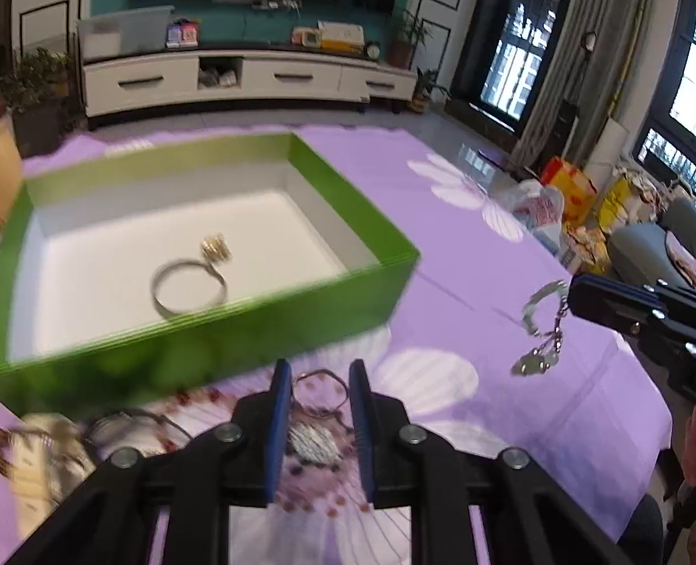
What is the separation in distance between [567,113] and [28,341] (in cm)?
229.4

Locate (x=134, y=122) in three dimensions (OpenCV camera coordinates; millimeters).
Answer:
(-1101, -850, 1384)

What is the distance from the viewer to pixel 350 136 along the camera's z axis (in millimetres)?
545

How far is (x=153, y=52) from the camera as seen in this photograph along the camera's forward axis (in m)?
1.179

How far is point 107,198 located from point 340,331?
24.6 cm

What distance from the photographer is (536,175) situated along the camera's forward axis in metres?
1.851

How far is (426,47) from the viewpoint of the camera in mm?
2127

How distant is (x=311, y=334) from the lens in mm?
215

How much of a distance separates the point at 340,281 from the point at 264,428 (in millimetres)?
116

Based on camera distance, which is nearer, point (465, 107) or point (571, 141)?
point (571, 141)

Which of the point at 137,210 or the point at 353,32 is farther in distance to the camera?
the point at 353,32

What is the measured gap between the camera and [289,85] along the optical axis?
5.497ft

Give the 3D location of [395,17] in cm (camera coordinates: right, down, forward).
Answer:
(38.1, -184.1, 183.5)

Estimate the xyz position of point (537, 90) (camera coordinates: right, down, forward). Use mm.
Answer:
(1422, -1386, 1926)

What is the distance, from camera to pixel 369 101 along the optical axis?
2.023m

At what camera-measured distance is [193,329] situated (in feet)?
0.491

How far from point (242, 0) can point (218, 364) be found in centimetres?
211.6

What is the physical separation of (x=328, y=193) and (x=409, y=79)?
7.277 feet

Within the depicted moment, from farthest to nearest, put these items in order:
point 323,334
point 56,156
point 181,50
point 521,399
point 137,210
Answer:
point 181,50
point 56,156
point 137,210
point 521,399
point 323,334

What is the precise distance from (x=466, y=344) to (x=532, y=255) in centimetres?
22.2

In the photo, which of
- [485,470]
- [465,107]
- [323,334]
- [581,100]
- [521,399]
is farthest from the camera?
[465,107]

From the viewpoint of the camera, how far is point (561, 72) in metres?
1.589

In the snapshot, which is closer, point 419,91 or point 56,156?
point 56,156
